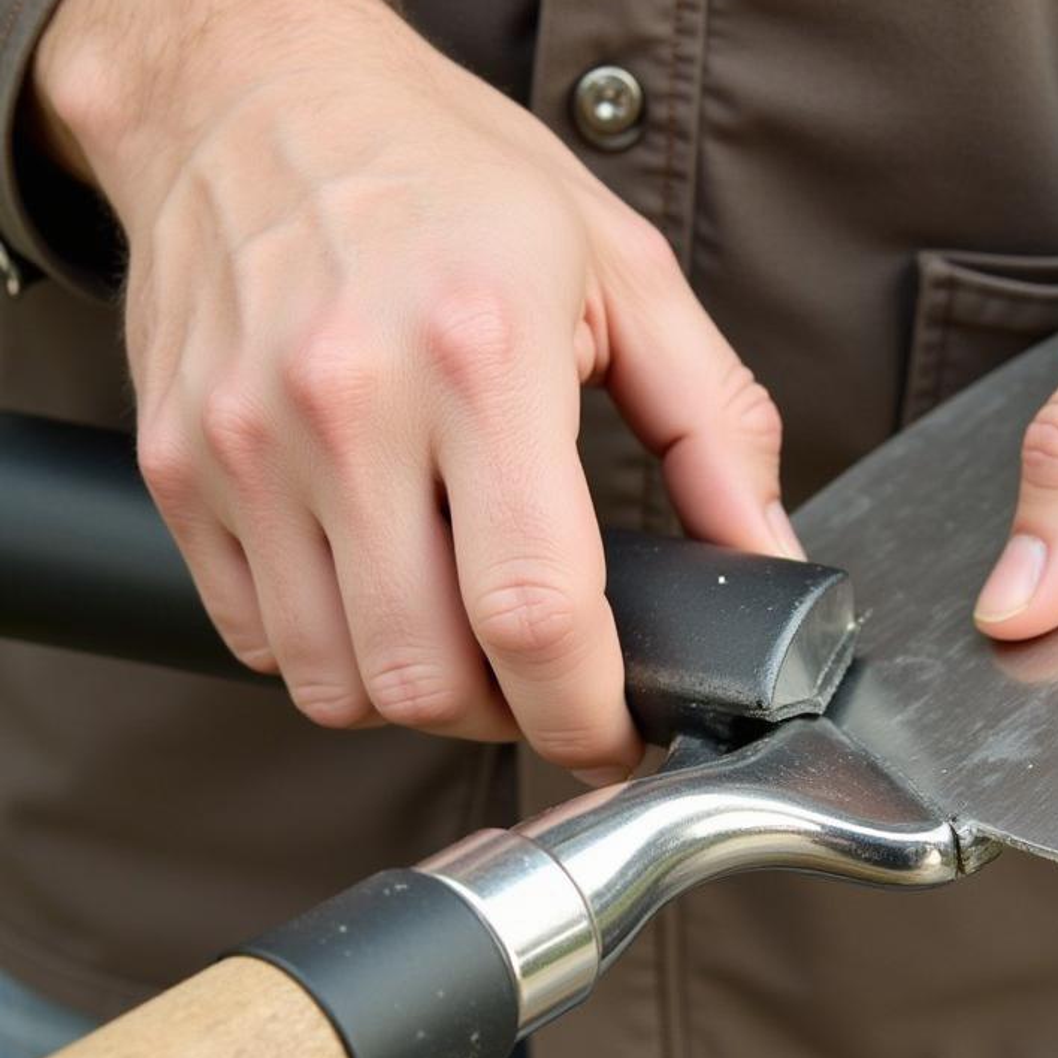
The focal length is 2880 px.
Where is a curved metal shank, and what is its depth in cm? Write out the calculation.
Pixel: (682, 846)
Endpoints: (474, 906), (910, 791)
Span in the image = sqrt((910 - 474)^2 + (906 - 791)^2) = 451 px
Actual span ≈ 7.6 cm
Distance = focal length * actual span / span in the image = 2880 * 7.6 / 451 = 48.5 cm
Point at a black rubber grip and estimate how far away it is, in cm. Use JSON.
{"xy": [401, 991], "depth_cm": 44.4}
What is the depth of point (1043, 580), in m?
0.56
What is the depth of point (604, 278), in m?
0.54
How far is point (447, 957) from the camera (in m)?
0.45
